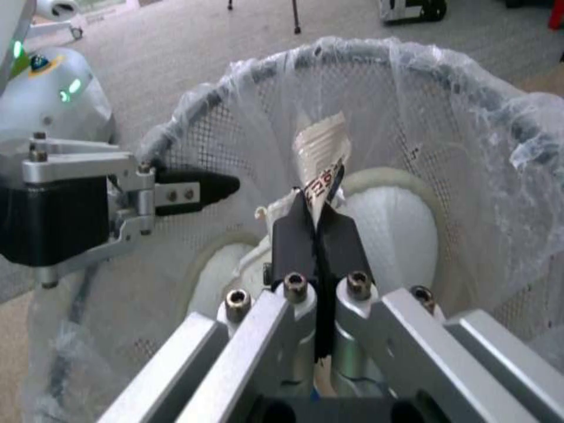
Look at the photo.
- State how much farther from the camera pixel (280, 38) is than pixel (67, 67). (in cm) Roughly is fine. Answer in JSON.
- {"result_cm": 47}
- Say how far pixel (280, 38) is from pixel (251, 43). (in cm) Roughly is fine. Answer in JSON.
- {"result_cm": 14}
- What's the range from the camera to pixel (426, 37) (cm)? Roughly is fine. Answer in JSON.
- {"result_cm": 101}
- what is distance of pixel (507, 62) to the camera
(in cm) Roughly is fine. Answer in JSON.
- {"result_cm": 81}
